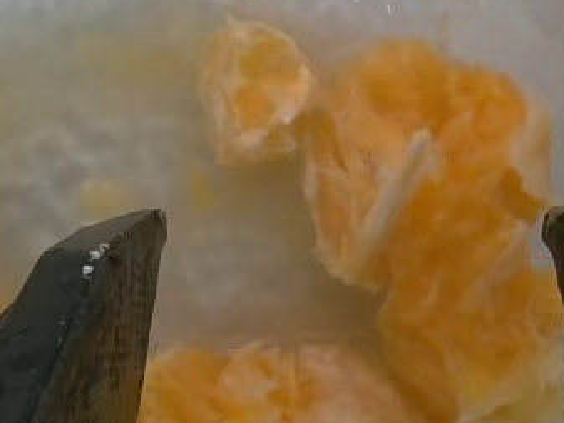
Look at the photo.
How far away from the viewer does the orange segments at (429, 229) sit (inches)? approximately 4.3 inches
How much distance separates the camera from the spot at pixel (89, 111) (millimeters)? approximately 122 millimeters
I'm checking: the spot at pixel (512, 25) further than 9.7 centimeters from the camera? yes
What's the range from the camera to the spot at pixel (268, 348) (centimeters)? approximately 11.6 centimeters
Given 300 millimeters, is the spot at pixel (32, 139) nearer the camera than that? yes
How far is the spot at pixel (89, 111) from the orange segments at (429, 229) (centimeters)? approximately 6.5 centimeters
